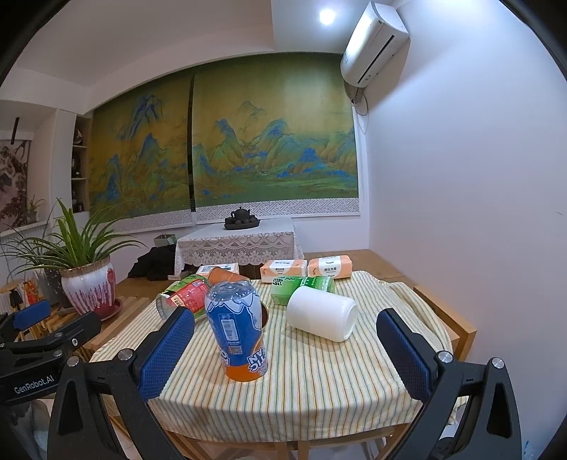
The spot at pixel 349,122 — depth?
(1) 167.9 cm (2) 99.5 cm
(1)
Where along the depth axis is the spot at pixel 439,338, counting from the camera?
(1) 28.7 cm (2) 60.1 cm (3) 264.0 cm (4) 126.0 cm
(1)
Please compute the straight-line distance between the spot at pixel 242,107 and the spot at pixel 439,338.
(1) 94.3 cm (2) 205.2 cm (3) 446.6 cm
(2)
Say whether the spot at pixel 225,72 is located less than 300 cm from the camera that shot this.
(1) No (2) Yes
(2)
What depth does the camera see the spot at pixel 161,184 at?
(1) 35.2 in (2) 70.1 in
(2)
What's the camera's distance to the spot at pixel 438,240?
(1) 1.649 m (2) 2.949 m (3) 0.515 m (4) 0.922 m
(4)
